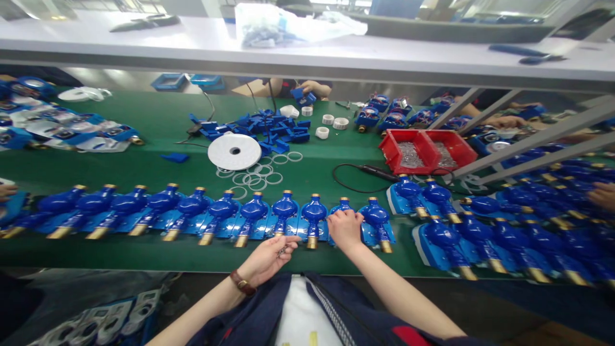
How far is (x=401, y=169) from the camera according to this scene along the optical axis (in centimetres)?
62.7

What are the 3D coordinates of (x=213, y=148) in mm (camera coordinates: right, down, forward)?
(-388, -138, 614)

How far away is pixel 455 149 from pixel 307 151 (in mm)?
662

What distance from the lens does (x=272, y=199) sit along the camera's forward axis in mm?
556

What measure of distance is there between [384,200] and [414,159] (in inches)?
11.41

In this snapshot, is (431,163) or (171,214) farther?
(431,163)

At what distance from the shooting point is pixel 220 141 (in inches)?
24.43

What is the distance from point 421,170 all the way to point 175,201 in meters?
0.89

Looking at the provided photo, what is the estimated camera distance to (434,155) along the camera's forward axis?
606 millimetres

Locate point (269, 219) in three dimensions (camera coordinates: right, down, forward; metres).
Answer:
(-0.125, 0.180, 0.464)

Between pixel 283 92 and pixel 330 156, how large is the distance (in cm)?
75.3

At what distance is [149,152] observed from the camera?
0.65 metres

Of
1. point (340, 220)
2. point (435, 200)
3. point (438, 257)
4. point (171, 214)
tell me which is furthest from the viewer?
point (435, 200)

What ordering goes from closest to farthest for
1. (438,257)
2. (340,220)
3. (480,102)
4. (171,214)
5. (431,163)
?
(340,220) < (438,257) < (171,214) < (431,163) < (480,102)

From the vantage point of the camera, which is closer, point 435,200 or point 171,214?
point 171,214

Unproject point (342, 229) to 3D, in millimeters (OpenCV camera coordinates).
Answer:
(74, 167, 352)

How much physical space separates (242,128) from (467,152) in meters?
1.00

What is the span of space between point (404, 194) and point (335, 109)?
0.84 meters

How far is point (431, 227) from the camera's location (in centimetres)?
46.3

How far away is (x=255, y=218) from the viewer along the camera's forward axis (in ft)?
1.47

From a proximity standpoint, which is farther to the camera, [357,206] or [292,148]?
[292,148]

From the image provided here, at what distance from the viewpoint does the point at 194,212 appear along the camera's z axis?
1.479 ft

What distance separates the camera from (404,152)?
69.6 cm
